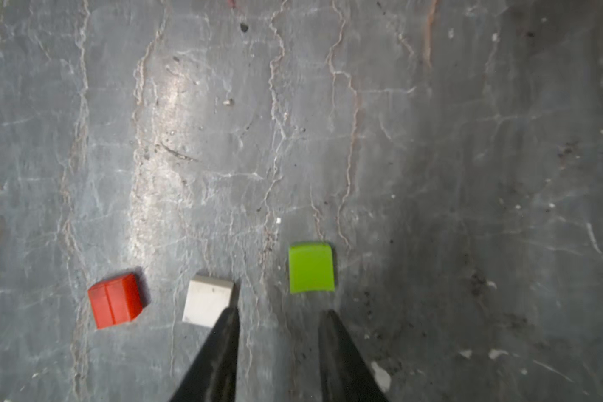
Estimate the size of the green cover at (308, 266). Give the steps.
Physical size ≈ 2.0 cm
Opposite edges: (288, 268), (335, 265)
Apparent size = sqrt((335 - 288)^2 + (268 - 265)^2) = 47 px
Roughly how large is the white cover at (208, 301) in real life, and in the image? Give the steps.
Physical size ≈ 1.7 cm
Opposite edges: (186, 297), (228, 306)
Apparent size = sqrt((228 - 186)^2 + (306 - 297)^2) = 43 px
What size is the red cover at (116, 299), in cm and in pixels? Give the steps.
Physical size ≈ 1.8 cm
Opposite edges: (111, 278), (123, 323)
Apparent size = sqrt((123 - 111)^2 + (323 - 278)^2) = 47 px
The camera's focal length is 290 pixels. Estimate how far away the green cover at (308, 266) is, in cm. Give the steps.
Distance from the camera = focal length * physical size / apparent size = 290 * 2.0 / 47 = 12.3 cm
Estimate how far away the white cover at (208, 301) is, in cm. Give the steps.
Distance from the camera = focal length * physical size / apparent size = 290 * 1.7 / 43 = 11.5 cm
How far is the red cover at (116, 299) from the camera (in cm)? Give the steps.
Distance from the camera = focal length * physical size / apparent size = 290 * 1.8 / 47 = 11.1 cm
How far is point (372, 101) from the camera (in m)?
0.12
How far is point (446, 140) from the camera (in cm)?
12.4
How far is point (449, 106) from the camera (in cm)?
12.3
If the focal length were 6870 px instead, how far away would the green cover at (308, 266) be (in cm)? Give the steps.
Distance from the camera = focal length * physical size / apparent size = 6870 * 2.0 / 47 = 292.3 cm
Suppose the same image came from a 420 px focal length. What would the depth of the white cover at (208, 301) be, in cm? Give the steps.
Distance from the camera = focal length * physical size / apparent size = 420 * 1.7 / 43 = 16.6 cm
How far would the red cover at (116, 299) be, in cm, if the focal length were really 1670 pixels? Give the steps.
Distance from the camera = focal length * physical size / apparent size = 1670 * 1.8 / 47 = 64.0 cm
